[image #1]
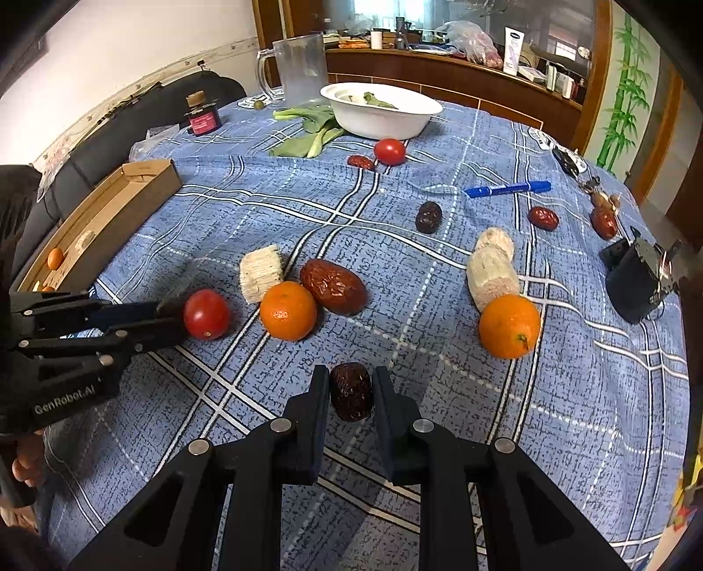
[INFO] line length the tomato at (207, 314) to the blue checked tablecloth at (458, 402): 14.5 cm
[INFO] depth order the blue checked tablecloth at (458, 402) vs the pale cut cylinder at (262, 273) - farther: the pale cut cylinder
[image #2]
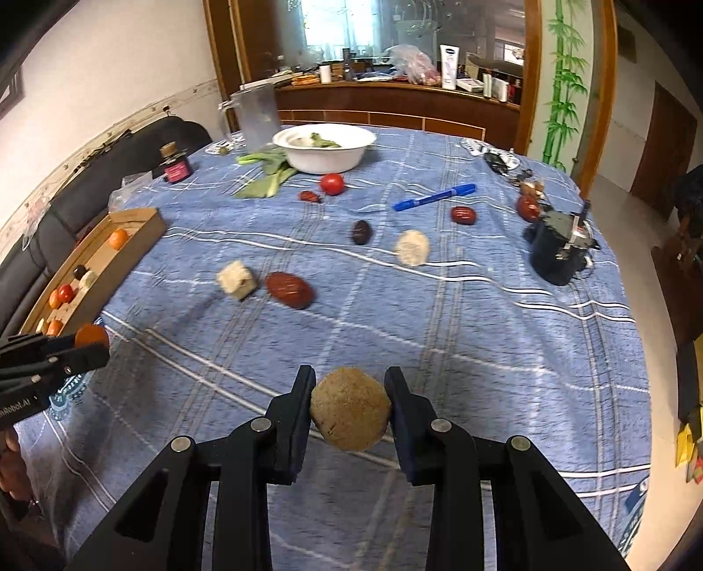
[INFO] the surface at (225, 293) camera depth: 23.2 cm
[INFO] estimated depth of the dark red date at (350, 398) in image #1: 11.3 cm
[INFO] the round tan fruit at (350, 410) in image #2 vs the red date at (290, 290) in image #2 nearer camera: the round tan fruit
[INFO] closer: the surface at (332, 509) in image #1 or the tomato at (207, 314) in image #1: the surface at (332, 509) in image #1
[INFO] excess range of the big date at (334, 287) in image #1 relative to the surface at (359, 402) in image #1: 3.2 cm
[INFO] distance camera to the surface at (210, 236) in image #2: 29.5 cm
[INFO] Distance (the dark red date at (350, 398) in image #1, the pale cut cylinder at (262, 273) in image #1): 8.5 cm
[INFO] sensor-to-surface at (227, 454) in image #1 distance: 6.3 cm
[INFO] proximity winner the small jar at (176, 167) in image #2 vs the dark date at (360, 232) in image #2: the dark date
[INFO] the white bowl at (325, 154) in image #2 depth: 31.9 cm
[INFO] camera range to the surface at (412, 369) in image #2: 17.7 cm
